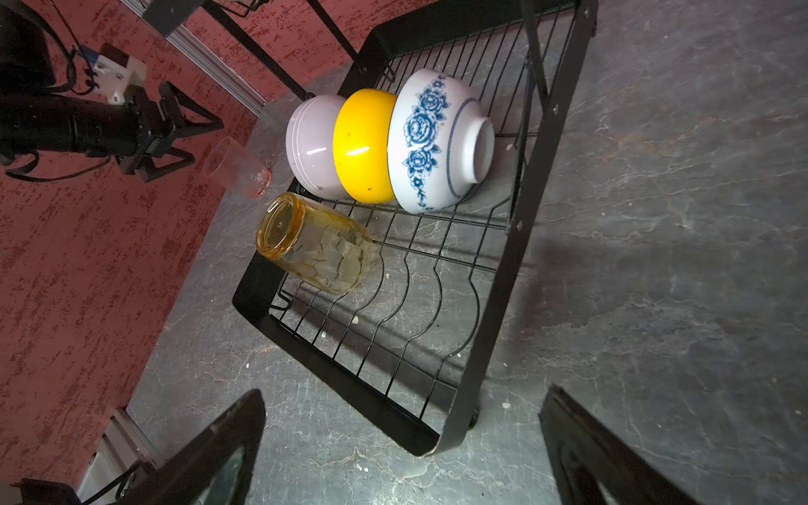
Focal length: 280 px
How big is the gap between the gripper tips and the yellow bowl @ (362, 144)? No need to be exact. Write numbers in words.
Two hundred fifteen millimetres

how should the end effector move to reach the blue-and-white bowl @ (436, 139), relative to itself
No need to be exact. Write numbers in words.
Right: thirty millimetres, up: fifty-nine millimetres and forward: one hundred fifty-seven millimetres

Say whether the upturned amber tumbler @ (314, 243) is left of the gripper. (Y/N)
Y

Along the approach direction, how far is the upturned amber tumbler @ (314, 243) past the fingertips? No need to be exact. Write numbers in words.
One hundred seventy-one millimetres

